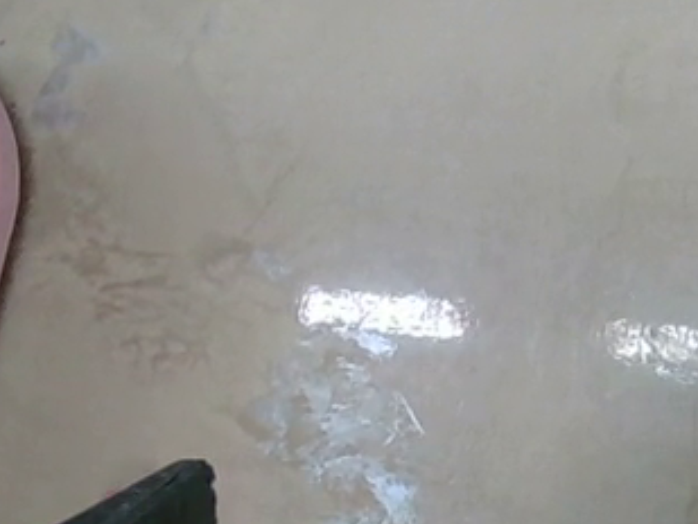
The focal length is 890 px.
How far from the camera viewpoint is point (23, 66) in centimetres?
54.0

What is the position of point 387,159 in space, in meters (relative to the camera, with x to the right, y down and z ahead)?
(0.020, -0.050, 0.449)

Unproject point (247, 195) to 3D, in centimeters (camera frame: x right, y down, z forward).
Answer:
(-5.1, -3.3, 47.4)

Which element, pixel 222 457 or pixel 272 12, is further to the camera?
pixel 272 12

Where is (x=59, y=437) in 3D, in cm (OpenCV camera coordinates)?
(-15.4, 9.5, 49.2)

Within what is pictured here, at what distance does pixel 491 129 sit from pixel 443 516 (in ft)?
0.609

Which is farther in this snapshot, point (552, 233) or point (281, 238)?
point (281, 238)

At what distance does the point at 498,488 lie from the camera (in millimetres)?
400

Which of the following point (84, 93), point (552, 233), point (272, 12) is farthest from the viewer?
point (84, 93)

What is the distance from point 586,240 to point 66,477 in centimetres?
30.0

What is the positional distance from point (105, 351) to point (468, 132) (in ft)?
0.734

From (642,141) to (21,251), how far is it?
1.111 ft

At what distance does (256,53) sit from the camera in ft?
1.596

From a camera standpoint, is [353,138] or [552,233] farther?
[353,138]

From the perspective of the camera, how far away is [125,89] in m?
0.512

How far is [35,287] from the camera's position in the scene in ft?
1.683

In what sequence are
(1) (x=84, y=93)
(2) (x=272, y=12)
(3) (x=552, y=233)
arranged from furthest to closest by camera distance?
(1) (x=84, y=93), (2) (x=272, y=12), (3) (x=552, y=233)

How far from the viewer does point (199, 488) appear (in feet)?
0.464

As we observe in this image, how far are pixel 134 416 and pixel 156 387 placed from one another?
20mm

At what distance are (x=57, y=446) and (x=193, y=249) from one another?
0.130 metres

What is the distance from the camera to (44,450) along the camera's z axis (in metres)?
0.494

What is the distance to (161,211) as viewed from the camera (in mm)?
491

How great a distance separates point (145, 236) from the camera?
0.493 metres
